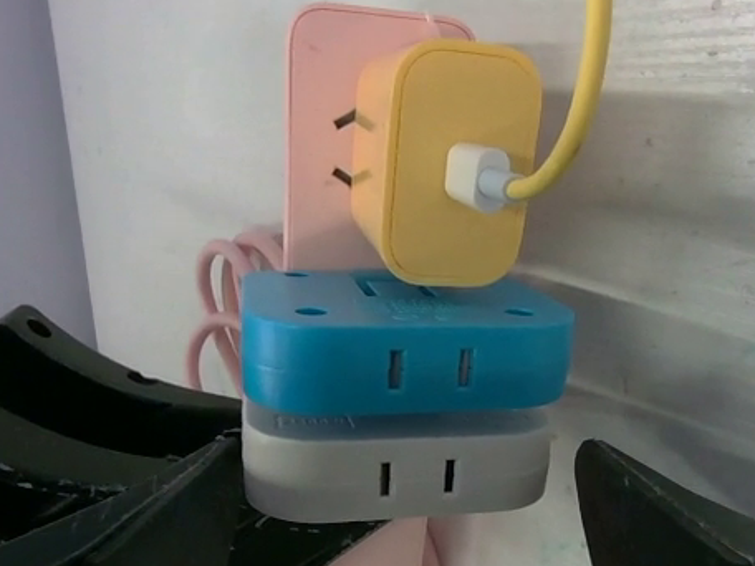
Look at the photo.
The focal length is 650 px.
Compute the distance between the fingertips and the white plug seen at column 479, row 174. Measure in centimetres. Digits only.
6.5
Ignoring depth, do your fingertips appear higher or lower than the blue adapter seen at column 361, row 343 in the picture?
lower
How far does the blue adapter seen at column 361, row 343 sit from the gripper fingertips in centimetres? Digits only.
4.2
